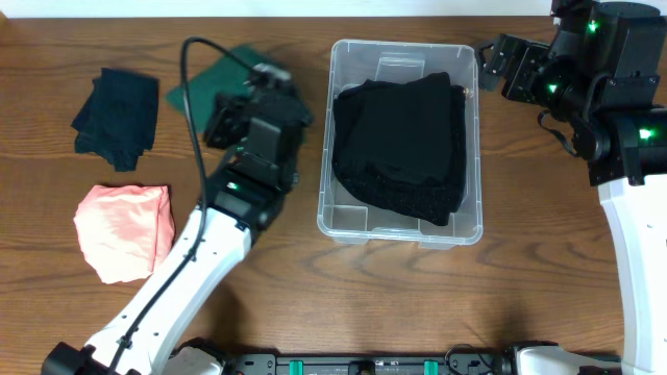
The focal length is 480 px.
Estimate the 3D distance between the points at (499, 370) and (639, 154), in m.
0.43
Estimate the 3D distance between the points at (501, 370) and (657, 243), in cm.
38.3
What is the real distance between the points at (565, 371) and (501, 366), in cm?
16.7
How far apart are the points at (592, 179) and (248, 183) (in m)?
0.35
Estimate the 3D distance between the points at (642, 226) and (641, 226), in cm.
0.1
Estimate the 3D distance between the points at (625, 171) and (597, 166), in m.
0.04
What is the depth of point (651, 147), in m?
0.41
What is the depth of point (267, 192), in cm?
53.4
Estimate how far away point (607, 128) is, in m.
0.42
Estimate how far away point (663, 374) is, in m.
0.38
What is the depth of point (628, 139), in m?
0.41
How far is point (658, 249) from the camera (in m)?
0.40
